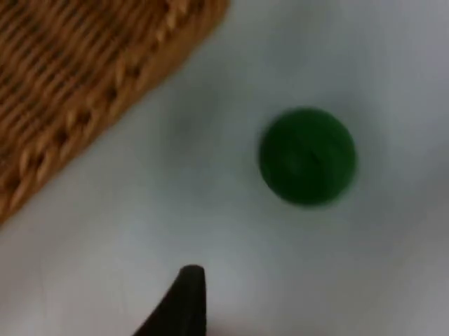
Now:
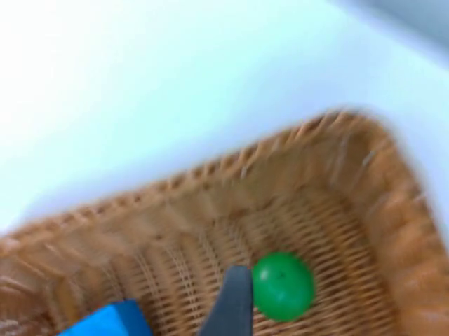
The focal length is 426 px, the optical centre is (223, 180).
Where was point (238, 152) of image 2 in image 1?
out of view
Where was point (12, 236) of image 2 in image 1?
out of view
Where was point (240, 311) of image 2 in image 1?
on the gripper
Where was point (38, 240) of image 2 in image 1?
out of view
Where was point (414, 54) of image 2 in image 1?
out of view
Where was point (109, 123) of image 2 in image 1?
out of view
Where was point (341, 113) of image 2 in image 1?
out of view
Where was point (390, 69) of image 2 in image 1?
out of view
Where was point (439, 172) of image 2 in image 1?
out of view
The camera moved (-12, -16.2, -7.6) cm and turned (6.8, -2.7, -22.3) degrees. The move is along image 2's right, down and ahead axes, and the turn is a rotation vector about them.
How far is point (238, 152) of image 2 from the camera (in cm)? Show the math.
Same point in image 1: out of view, so can't triangulate
Depth by eye ≈ 27.3 cm
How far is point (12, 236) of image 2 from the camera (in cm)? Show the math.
Same point in image 1: out of view, so can't triangulate
Depth by eye ≈ 27.0 cm
